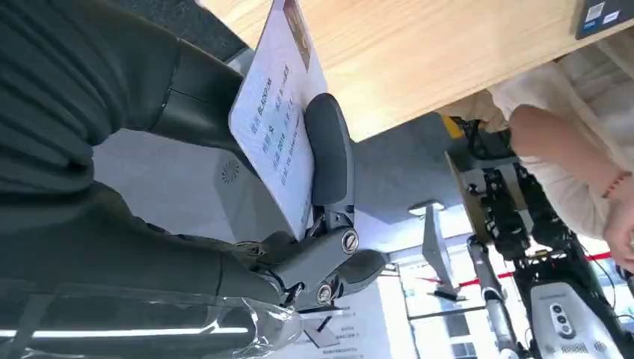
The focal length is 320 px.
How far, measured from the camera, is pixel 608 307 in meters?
1.29

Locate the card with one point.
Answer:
(275, 120)

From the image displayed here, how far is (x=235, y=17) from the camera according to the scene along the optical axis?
0.36 m
